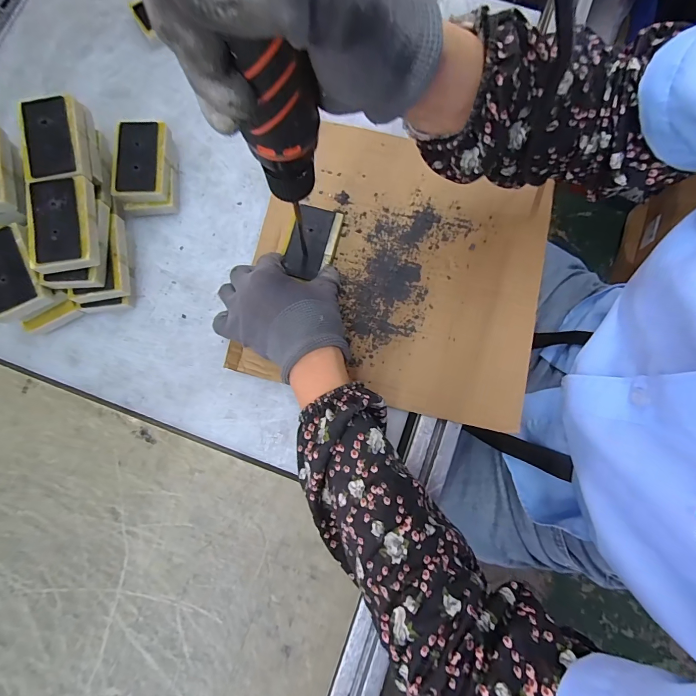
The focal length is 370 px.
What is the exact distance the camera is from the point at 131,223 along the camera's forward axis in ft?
1.29

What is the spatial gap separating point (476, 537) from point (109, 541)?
41.2 centimetres

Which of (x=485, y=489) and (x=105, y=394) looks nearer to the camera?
(x=105, y=394)

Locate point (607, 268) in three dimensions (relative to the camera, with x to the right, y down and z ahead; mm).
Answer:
(823, -252, 1166)

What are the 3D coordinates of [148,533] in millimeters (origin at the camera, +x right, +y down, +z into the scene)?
(-186, 173, 342)

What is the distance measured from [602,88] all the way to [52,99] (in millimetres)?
448

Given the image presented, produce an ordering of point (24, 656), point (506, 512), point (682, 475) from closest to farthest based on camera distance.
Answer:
point (682, 475) → point (24, 656) → point (506, 512)

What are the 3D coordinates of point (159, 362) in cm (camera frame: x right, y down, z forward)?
(-19.1, 1.4, 37.3)

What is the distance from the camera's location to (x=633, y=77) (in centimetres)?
23.1

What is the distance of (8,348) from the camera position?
0.38 metres

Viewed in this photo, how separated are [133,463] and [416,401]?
279 millimetres

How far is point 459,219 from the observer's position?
1.269ft

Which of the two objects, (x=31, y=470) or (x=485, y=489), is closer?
(x=31, y=470)

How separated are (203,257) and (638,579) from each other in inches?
16.68

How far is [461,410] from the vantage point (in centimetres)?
35.2

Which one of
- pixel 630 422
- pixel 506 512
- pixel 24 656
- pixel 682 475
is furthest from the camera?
pixel 506 512

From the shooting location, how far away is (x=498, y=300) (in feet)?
1.21

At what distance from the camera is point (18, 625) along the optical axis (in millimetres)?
328

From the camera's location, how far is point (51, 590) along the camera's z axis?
334 millimetres

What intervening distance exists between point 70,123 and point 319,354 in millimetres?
317

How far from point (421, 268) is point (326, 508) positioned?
0.25 meters

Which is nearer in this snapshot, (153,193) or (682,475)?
(682,475)

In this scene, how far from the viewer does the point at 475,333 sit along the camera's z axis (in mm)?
366
